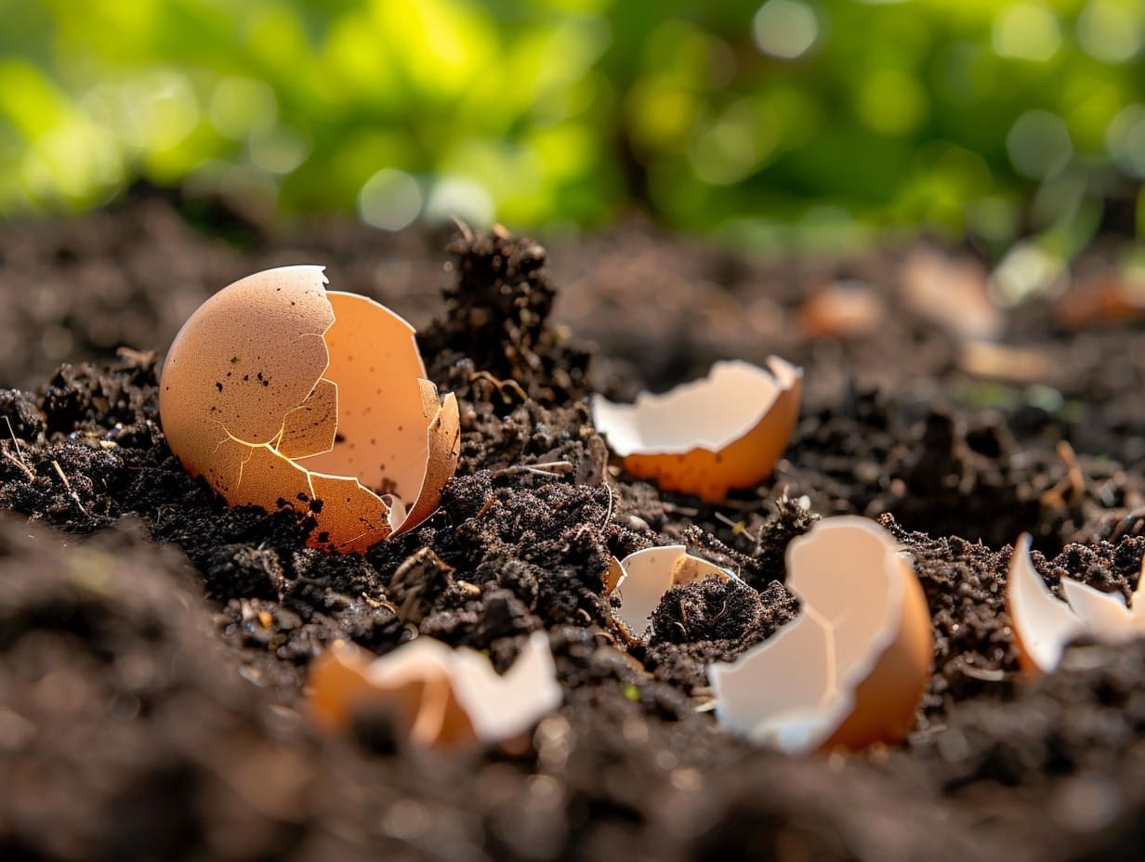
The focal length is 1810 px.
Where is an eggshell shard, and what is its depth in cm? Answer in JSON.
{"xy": [310, 408], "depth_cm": 28.5}
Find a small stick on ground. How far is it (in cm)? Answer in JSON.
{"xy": [536, 469], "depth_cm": 29.5}
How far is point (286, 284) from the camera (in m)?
0.28
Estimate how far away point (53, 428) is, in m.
0.31
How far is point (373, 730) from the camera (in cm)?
21.9
